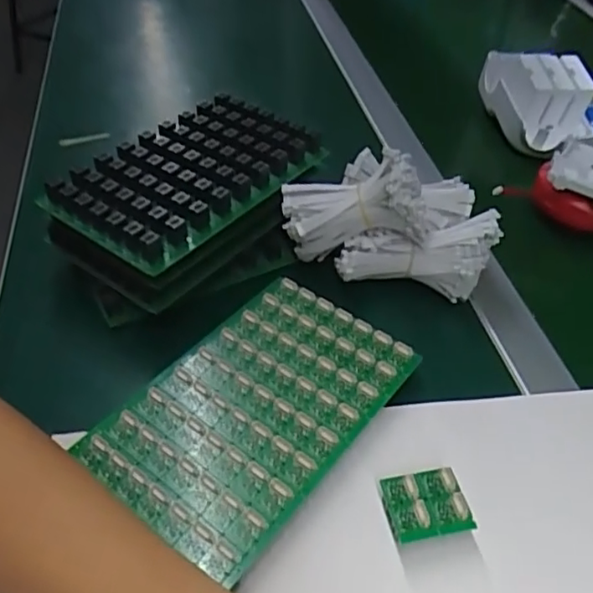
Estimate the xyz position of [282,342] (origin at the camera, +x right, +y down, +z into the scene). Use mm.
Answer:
(-9, 31, 402)

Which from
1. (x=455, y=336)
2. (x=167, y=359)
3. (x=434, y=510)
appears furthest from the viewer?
(x=455, y=336)

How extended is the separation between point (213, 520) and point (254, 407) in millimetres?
73

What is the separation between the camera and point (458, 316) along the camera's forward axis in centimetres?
45.9

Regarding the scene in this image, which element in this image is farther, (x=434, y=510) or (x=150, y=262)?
(x=150, y=262)

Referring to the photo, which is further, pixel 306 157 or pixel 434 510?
pixel 306 157

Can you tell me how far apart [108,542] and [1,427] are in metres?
0.085

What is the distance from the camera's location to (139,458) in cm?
33.8

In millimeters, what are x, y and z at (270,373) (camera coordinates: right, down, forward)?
(-17, 49, 381)

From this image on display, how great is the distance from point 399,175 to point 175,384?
20.4 centimetres

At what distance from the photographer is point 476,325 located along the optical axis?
45.2 cm

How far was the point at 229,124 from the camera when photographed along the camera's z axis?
1.574 ft

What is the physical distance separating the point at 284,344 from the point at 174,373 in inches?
2.88

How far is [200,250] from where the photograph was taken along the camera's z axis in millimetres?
412

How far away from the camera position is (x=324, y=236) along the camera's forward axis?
17.14 inches

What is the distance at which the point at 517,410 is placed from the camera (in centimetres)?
38.8

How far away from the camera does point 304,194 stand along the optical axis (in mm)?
436

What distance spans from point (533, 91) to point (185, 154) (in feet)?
1.276

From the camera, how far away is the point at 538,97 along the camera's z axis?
608 millimetres

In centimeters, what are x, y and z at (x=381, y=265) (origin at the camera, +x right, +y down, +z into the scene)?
(6.2, -2.2, 44.0)

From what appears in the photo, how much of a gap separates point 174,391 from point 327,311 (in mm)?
119

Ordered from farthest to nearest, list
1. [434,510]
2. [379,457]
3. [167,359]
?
[167,359]
[379,457]
[434,510]

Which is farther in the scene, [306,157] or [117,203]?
[306,157]
